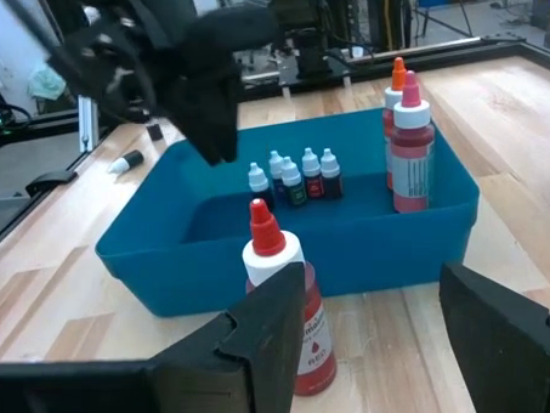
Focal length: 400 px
### Which side edge of the frame is the blue bin @ (x=362, y=242) farthest from: right or left?
left

### Lowering the maximum range of a depth filter until one of the red-capped bottle @ (x=273, y=249) or the red bottle @ (x=413, y=133) is dropped, which goes first?
the red bottle

### Wedging a spacer between the red bottle @ (x=413, y=133) and the red-capped bottle @ (x=273, y=249), should it be placed just left or right of the red-capped bottle @ (x=273, y=249) in the image?
right

### Which is horizontally closer to the image's right edge, the red bottle @ (x=413, y=133) or the red-capped bottle @ (x=273, y=249)?
the red bottle

